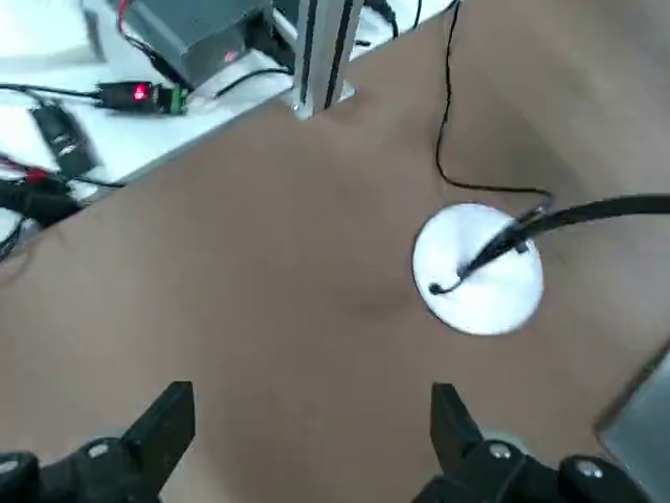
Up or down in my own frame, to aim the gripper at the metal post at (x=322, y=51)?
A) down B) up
B
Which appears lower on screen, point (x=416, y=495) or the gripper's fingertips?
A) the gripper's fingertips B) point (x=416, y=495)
B
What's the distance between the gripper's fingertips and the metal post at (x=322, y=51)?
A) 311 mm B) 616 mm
A
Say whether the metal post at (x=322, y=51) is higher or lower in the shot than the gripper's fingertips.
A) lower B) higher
B
